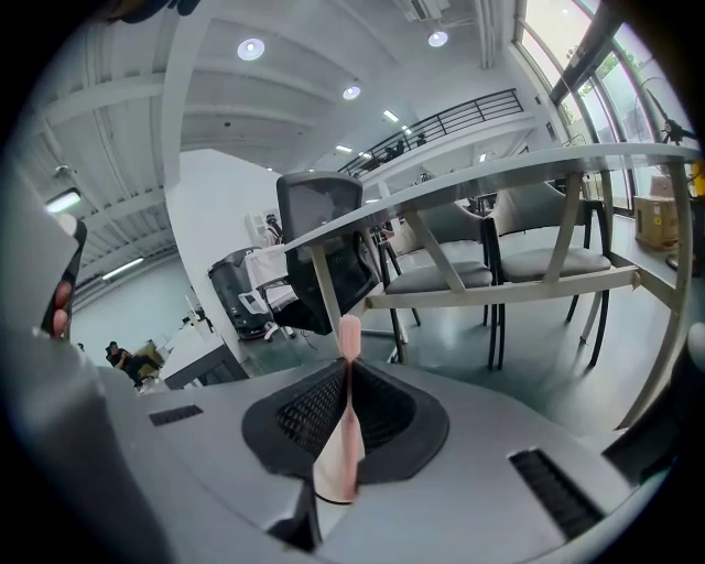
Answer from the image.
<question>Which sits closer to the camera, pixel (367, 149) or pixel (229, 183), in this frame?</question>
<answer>pixel (229, 183)</answer>
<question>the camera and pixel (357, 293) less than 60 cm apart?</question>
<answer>no</answer>
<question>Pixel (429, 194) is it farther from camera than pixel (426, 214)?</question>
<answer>no</answer>
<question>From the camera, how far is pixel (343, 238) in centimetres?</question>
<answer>82.8</answer>
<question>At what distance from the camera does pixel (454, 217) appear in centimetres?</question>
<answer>70.1</answer>
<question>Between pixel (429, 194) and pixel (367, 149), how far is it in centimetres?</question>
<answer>664.6</answer>
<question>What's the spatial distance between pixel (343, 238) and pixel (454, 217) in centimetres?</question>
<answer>56.0</answer>
